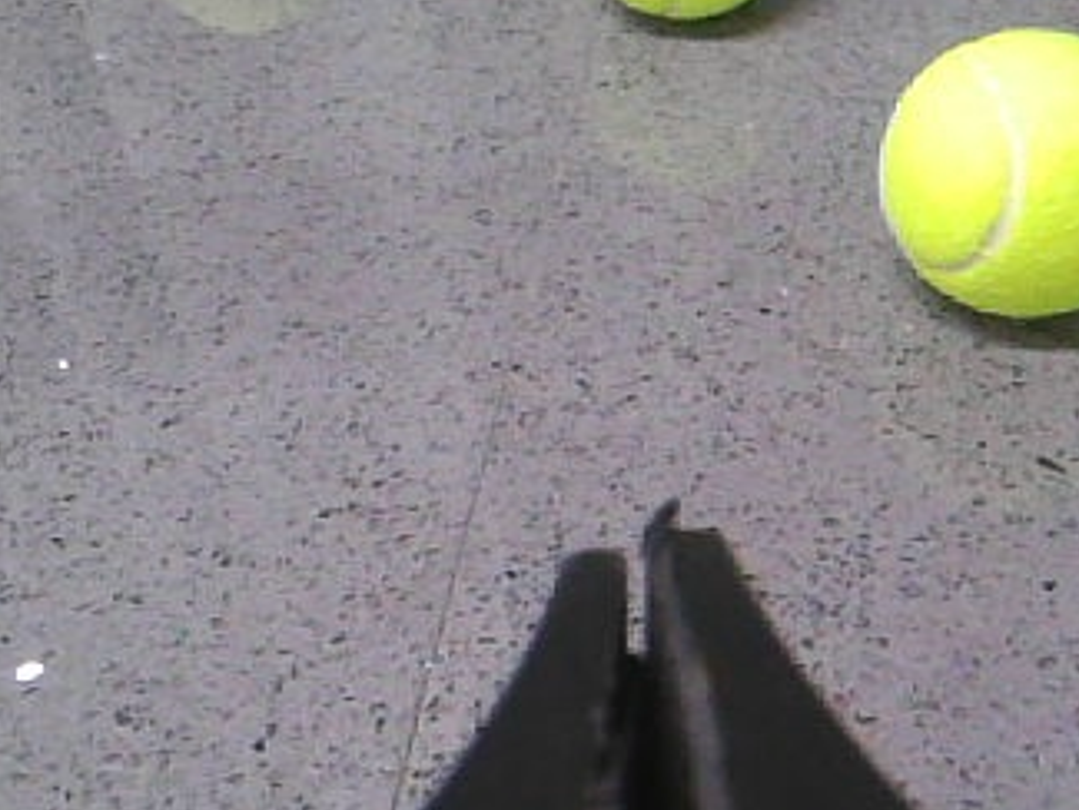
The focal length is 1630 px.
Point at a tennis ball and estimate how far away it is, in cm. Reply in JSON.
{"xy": [1030, 154], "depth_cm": 35.1}
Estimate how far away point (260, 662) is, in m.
0.320
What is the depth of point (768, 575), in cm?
32.9
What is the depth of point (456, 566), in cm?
33.7
